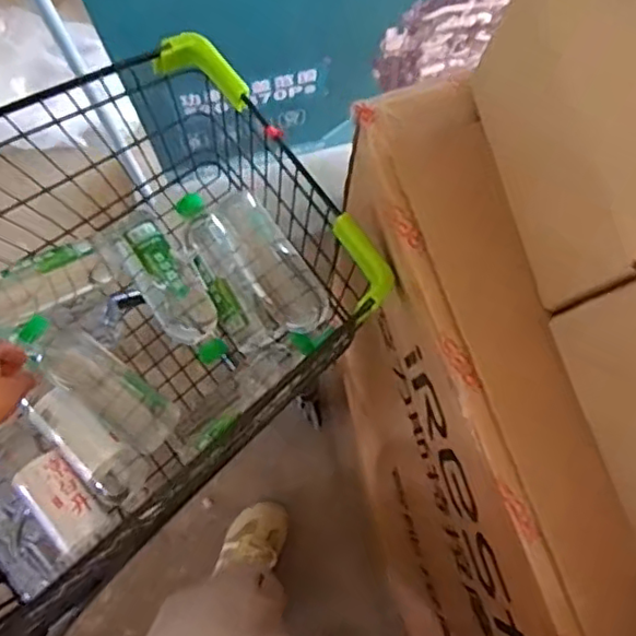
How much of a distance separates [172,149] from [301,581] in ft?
2.568

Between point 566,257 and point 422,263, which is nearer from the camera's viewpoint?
point 566,257

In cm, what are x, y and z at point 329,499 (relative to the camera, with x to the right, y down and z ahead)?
(2.1, 32.5, 119.2)

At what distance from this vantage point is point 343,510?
118.5 cm

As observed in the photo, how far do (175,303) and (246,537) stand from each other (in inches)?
19.88

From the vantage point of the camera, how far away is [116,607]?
1.157 meters

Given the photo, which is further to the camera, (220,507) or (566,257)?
(220,507)

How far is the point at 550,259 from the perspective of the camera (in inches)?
18.28

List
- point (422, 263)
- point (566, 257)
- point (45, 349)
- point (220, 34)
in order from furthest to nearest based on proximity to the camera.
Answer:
point (220, 34)
point (45, 349)
point (422, 263)
point (566, 257)

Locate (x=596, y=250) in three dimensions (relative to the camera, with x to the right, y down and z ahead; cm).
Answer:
(16.8, -4.1, 40.3)

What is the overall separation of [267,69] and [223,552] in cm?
79.8

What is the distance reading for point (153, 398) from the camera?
0.808 m

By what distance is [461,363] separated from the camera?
19.33 inches

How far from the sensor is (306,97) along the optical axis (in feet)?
3.565

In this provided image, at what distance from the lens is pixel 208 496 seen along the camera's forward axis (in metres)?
1.197

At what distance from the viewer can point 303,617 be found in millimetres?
1154

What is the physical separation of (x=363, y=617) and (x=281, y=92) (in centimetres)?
87.0

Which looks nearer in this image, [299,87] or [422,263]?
[422,263]

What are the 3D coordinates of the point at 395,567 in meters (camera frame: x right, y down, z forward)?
(0.132, 0.427, 1.139)

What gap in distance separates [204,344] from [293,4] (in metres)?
0.522

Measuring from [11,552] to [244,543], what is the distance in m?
0.455

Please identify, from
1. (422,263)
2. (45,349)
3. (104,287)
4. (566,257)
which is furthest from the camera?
(104,287)

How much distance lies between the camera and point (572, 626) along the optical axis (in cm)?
44.9
